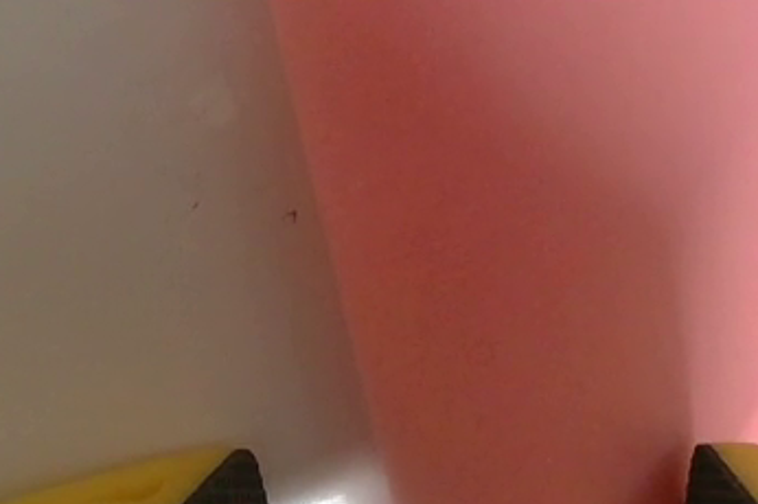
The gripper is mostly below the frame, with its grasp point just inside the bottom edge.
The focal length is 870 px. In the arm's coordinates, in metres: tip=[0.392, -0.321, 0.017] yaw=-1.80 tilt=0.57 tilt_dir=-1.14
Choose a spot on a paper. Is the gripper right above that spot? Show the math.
Paper: at (570, 73)
Where the gripper would land: (440, 454)
Gap right in the picture ~ 0.015 m
Gap up in the picture ~ 0.044 m
Picture right, in the arm's axes = (cos(yaw), sin(yaw)) = (cos(-1.80), sin(-1.80)) = (-0.227, -0.974)
Picture up, in the arm's axes = (-sin(yaw), cos(yaw)) = (0.974, -0.227)
Move = gap right * picture right + gap up * picture up = 0.015 * (-0.227, -0.974) + 0.044 * (0.974, -0.227) = (0.039, -0.025) m
Target = tip + move = (0.392, -0.321) + (0.039, -0.025) = (0.431, -0.346) m
Length of the move = sqrt(0.039**2 + (-0.025)**2) = 0.046 m
Lined up (within 0.02 m)? 0.046 >= 0.02, so no
